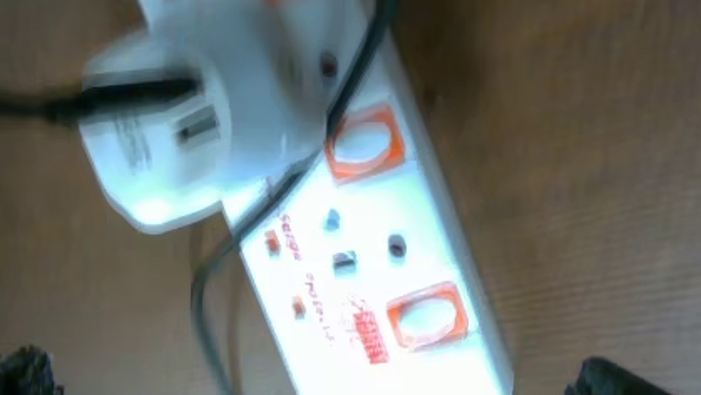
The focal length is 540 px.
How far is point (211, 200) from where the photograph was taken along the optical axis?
0.474 ft

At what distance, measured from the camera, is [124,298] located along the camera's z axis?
24.2 centimetres

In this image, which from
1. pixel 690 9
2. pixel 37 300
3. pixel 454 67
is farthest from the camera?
pixel 37 300

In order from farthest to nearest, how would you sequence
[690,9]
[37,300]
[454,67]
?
[37,300] → [454,67] → [690,9]

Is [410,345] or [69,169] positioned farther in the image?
[69,169]

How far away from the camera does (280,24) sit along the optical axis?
0.14 metres

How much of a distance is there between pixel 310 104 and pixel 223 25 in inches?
1.11

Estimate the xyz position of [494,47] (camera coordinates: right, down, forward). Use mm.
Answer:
(42, -44, 159)

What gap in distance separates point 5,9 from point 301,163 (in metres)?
0.17

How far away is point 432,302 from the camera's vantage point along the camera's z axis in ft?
0.53

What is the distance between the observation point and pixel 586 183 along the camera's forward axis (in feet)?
0.53

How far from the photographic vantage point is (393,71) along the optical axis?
15.8cm

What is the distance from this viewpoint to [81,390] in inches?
10.68

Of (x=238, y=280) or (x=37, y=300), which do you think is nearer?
(x=238, y=280)

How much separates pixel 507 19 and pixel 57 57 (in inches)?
7.09

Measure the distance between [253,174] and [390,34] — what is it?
0.216 ft

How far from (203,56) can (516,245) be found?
0.357ft

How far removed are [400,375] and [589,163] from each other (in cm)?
8.4

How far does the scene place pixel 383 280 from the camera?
162mm

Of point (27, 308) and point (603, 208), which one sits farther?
point (27, 308)

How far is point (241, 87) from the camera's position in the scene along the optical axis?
125mm

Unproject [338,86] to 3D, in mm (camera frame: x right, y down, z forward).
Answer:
(-3, -31, 150)

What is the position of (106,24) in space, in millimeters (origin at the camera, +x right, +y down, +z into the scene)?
(-96, -68, 206)
